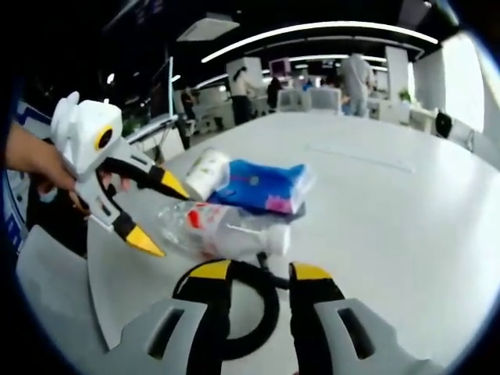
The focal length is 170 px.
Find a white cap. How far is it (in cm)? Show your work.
Location: (278, 232)
Edge pixels: (277, 224), (277, 254)
Apparent size = 254 - 224 = 30 px
True size: about 3.0 cm
Depth = focal length * true size / apparent size = 170 * 3.0 / 30 = 17.0 cm
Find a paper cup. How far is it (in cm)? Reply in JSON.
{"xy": [207, 176], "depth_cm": 25.5}
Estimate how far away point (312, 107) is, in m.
1.973
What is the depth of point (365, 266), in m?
0.139
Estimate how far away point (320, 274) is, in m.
0.087
